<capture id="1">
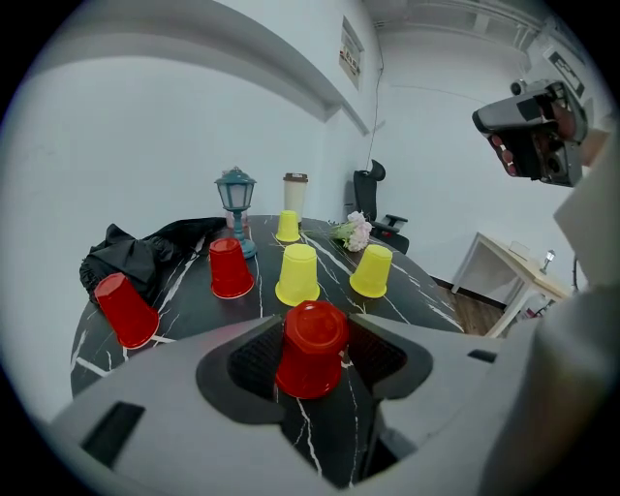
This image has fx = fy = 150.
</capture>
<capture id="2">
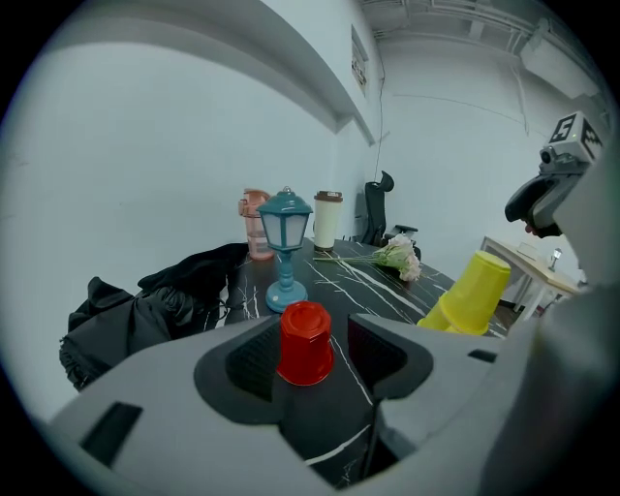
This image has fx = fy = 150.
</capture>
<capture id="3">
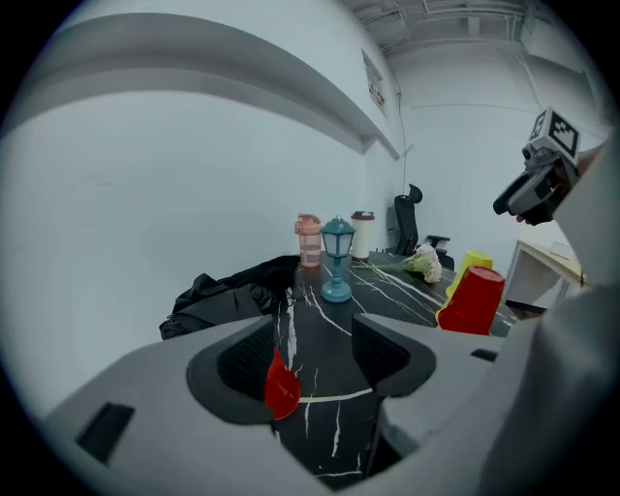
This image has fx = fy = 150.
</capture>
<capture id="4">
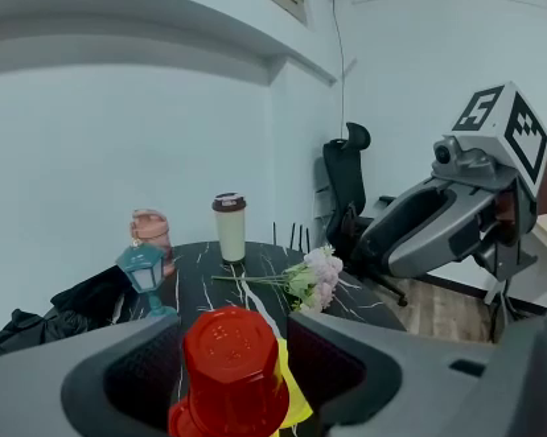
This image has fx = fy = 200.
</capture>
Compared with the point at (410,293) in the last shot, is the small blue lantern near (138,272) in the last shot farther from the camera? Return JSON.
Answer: {"estimate": false}
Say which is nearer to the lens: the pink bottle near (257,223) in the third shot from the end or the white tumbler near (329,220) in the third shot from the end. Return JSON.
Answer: {"estimate": "pink bottle"}
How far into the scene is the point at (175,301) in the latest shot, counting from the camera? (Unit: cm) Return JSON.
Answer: {"estimate_cm": 39.3}
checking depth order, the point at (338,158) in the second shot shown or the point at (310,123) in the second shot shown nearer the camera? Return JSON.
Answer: {"estimate": "point at (310,123) in the second shot shown"}
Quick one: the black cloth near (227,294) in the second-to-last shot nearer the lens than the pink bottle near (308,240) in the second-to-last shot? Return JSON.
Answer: {"estimate": true}
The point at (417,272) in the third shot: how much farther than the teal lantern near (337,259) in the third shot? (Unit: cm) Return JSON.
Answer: {"estimate_cm": 10.5}
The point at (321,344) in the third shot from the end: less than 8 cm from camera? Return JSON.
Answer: {"estimate": false}
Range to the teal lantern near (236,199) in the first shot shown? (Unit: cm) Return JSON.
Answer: {"estimate_cm": 25.9}
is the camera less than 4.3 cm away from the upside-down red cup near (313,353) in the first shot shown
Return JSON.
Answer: {"estimate": false}
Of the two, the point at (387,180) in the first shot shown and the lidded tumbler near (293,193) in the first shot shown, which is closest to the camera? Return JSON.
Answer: {"estimate": "lidded tumbler near (293,193) in the first shot shown"}
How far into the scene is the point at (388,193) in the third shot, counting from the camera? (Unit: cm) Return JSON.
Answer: {"estimate_cm": 124.6}
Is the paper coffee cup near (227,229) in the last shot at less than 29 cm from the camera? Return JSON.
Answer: {"estimate": false}
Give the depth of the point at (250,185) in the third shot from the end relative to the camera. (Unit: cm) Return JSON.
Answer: {"estimate_cm": 47.9}
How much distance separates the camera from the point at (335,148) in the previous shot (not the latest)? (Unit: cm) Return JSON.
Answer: {"estimate_cm": 75.8}
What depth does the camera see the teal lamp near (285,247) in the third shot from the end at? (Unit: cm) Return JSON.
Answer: {"estimate_cm": 19.8}
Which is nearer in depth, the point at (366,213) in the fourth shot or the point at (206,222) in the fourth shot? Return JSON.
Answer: {"estimate": "point at (206,222) in the fourth shot"}
